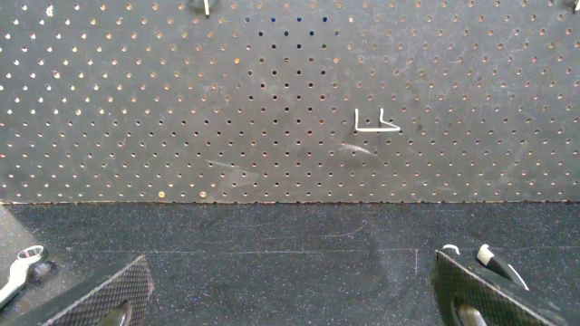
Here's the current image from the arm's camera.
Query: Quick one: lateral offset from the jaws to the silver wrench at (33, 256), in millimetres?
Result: Left by 263 millimetres.
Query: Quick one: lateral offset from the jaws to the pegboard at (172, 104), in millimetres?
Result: Left by 139 millimetres.
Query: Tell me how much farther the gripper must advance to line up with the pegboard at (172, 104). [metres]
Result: 0.24 metres.
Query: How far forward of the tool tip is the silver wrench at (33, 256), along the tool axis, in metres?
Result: 0.13 metres.
